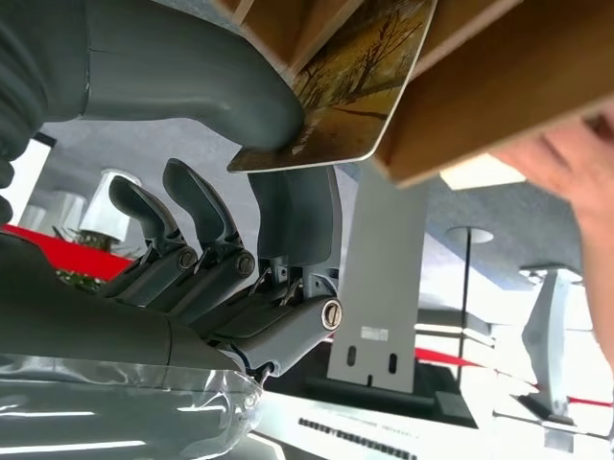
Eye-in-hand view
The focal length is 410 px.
which of the surface at (494, 144) and the surface at (387, 157) does the camera see from farther away
[a] the surface at (387, 157)
[b] the surface at (494, 144)
a
Find the distance between the surface at (443, 161) and the camera.
[a] 9 centimeters
[b] 15 centimeters
b
So how far away from us is the surface at (608, 99) in this picture?
[a] 6 centimeters
[b] 3 centimeters
[c] 2 centimeters
[d] 11 centimeters
d
I want to know how far the surface at (387, 157) is from the surface at (443, 161).
[a] 2 centimeters
[b] 7 centimeters
[c] 14 centimeters
[d] 4 centimeters
d
How far apart, point to point, are the surface at (608, 99) and the surface at (494, 144)? Use centimeters. A rough figure will do.
3 centimeters
